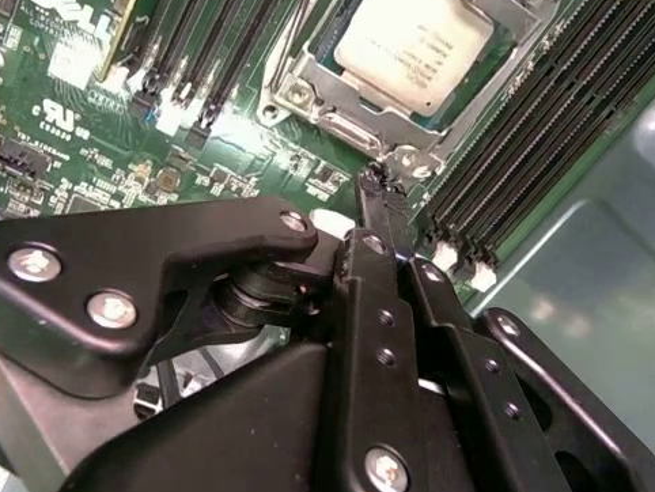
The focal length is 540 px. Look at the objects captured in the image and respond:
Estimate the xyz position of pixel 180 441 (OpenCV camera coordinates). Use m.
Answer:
(-0.017, 0.023, 0.063)

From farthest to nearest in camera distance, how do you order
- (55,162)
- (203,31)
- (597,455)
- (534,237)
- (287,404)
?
1. (534,237)
2. (55,162)
3. (203,31)
4. (597,455)
5. (287,404)

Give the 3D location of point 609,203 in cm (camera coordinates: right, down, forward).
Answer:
(10.5, -1.6, 19.7)

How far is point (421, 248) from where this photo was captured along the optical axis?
21.0 centimetres

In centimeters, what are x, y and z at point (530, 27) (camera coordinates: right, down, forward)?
(6.6, -7.1, 17.2)

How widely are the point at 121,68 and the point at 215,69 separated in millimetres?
31

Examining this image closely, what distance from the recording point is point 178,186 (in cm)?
20.9

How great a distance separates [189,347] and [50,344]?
39 mm

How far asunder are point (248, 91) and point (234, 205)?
3.69 inches

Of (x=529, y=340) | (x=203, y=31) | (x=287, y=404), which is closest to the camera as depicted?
(x=287, y=404)

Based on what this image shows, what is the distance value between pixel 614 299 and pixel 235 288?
13.3cm

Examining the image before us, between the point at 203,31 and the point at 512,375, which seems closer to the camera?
the point at 512,375

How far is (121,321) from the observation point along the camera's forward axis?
7.0 centimetres

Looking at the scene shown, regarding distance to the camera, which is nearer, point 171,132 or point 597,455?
point 597,455

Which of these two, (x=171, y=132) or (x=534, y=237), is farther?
(x=534, y=237)

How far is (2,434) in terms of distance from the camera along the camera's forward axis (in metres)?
0.070

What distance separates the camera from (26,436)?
65 millimetres

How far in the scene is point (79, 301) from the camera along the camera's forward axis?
0.069m

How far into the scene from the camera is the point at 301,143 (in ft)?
0.661

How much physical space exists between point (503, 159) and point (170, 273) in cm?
15.6

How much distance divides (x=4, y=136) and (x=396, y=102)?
14.3 centimetres

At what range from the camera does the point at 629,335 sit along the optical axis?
166mm

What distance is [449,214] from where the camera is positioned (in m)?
0.218
